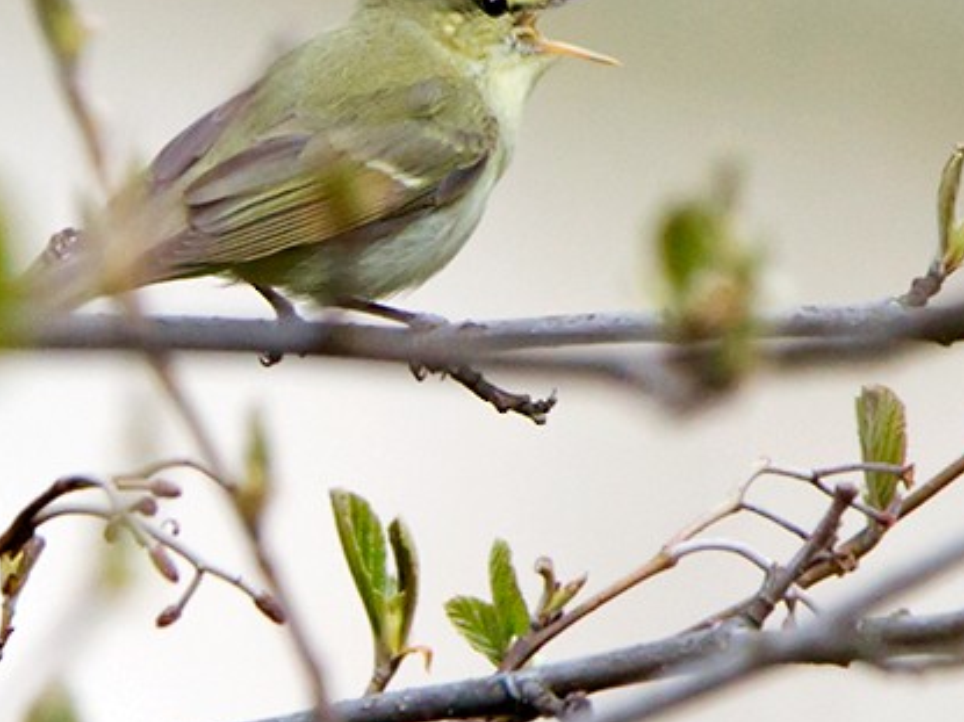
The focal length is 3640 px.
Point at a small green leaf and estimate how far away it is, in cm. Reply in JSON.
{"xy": [709, 279], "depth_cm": 46.0}
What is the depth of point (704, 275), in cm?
46.0
